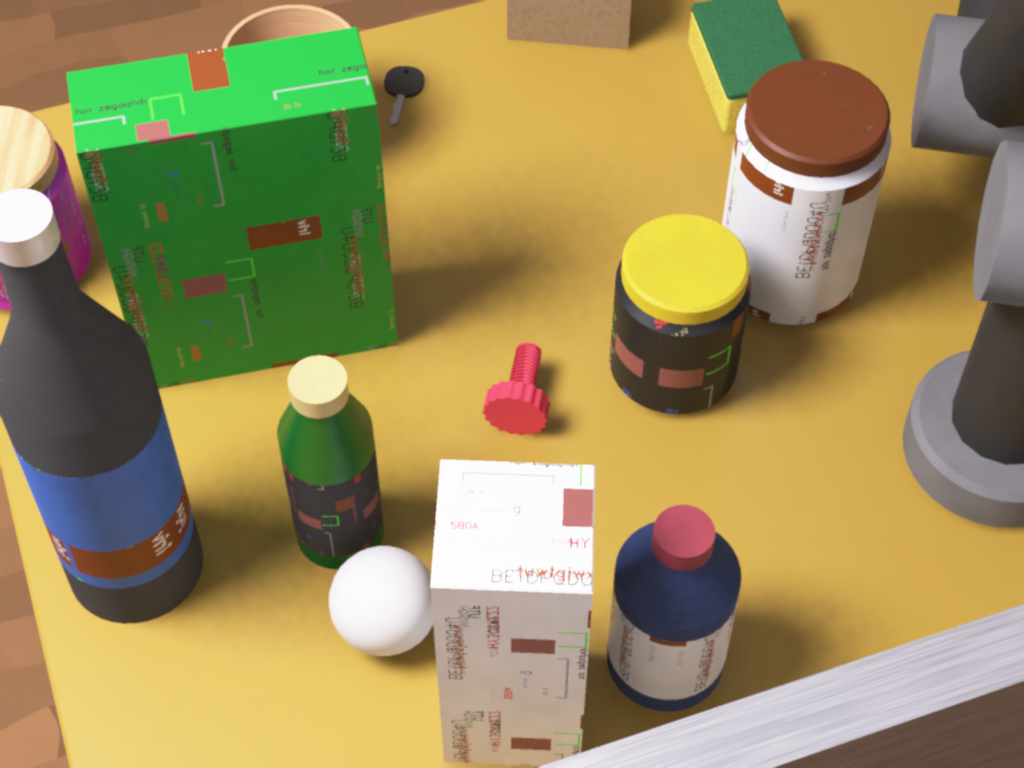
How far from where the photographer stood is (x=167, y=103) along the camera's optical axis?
936 mm

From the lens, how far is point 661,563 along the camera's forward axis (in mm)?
882

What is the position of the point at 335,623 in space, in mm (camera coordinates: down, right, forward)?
(128, -94, 960)

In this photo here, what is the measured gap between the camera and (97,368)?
836mm

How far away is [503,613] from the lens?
0.812 meters

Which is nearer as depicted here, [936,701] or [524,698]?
[936,701]

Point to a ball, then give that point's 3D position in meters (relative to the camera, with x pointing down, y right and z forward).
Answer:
(382,601), at (0.114, -0.068, 0.943)

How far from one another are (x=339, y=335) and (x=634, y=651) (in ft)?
0.938

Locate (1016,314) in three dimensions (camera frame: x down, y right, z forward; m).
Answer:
(-0.036, 0.259, 0.925)

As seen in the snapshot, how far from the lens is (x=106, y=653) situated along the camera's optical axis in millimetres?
987

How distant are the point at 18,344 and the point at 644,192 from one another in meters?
0.487

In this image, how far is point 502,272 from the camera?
114.2 centimetres

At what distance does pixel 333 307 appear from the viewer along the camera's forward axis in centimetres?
106.4

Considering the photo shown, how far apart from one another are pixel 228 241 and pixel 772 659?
0.378 metres

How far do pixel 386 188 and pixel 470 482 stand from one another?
40.3 cm

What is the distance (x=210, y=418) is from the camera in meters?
1.077

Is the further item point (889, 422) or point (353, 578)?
point (889, 422)

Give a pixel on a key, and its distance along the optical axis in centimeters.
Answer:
[403, 87], 123.2 centimeters
